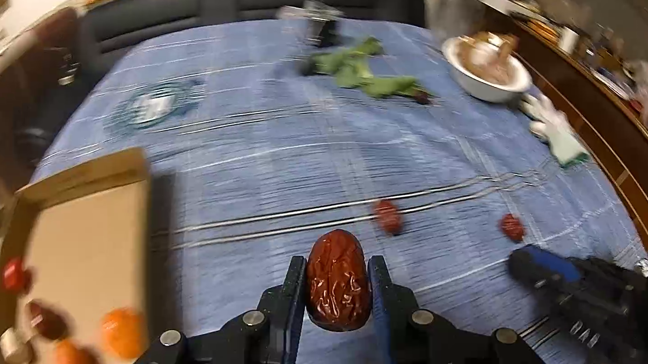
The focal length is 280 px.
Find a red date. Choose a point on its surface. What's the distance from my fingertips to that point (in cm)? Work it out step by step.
Where the fingertips would meet: pixel (337, 263), depth ≈ 13.1 cm
Red date: pixel (338, 287), depth ≈ 10.1 cm
Ahead = object depth − fingertip depth = 10.1 − 13.1 = -3.0 cm
Right of the fingertips ≈ 0.0 cm
Down from the fingertips ≈ 0.1 cm
Straight-line distance = √(ahead² + right² + down²) = √((-3.0)² + 0.0² + 0.1²) = 3.0 cm
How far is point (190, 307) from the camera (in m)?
0.167
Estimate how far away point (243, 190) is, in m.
0.238
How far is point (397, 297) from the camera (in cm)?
9.0
